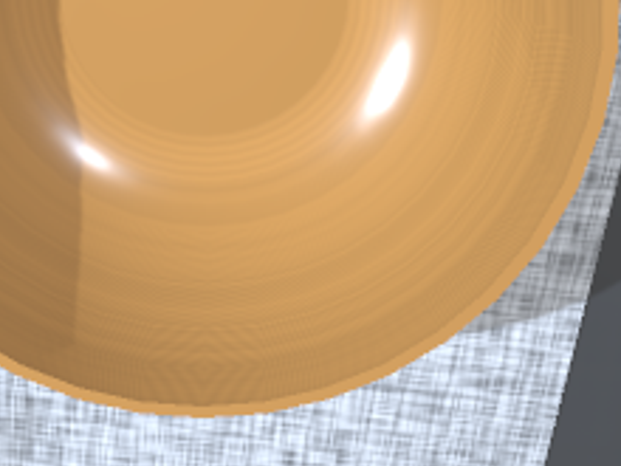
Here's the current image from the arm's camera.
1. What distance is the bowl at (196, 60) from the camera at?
29.9 cm
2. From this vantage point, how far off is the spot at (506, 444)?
34.7 cm
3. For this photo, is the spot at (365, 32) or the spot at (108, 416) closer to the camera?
the spot at (365, 32)
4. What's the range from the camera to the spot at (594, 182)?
31.7 cm
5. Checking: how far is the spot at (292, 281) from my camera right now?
29.9 cm
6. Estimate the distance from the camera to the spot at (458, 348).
33.5 cm
